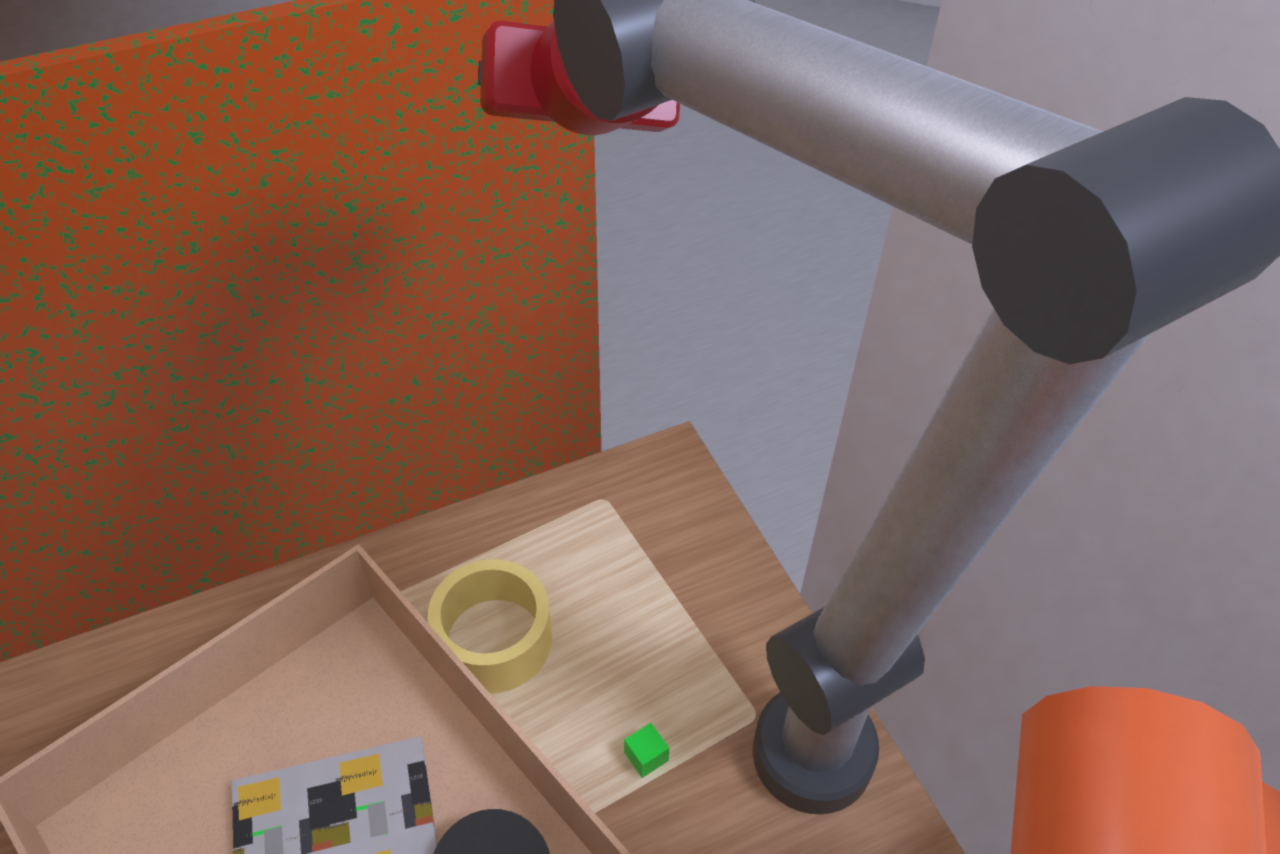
<question>please estimate depth for the cube at [646, 750]</question>
<answer>82.4 cm</answer>
<question>I'd like the distance from the camera to the point at [376, 713].</question>
<answer>86.5 cm</answer>
<question>What distance is the point at [991, 223] from the camera at?</question>
<answer>38.5 cm</answer>
<question>How far apart are the cube at [646, 750] and the point at [376, 713] in real space, point to point?</question>
<answer>21.7 cm</answer>
<question>From where this photo was taken, how far away is the point at [772, 4]?</question>
<answer>296.0 cm</answer>
<question>What distance is the point at [659, 93] from the camera at?</question>
<answer>53.5 cm</answer>
